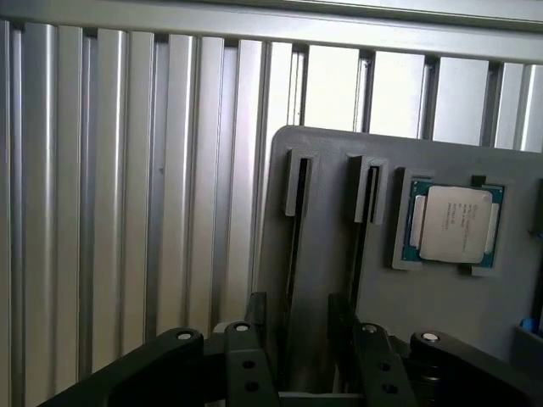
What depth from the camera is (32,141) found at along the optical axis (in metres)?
0.193

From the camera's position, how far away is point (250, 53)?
19.5 centimetres

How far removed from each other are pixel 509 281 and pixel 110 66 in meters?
0.271

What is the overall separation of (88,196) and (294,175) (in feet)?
0.408

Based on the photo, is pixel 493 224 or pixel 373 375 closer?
pixel 373 375

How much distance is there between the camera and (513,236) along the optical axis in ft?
0.656

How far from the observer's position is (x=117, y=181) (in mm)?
197

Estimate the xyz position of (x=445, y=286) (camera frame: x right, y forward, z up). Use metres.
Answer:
(0.106, 0.201, -0.048)

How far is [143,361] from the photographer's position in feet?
0.283

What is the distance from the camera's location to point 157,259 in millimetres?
203

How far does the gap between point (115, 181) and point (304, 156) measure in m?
0.113

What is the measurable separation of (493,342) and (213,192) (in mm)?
196

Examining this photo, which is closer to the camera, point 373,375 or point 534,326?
point 373,375

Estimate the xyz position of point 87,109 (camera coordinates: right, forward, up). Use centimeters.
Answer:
(-10.7, 19.5, 5.7)

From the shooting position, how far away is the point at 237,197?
201 millimetres

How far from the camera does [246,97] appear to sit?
197mm

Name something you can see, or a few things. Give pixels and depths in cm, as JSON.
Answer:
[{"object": "processor chip", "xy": [455, 223], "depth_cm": 18.4}, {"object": "ram", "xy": [294, 254], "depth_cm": 19.6}]
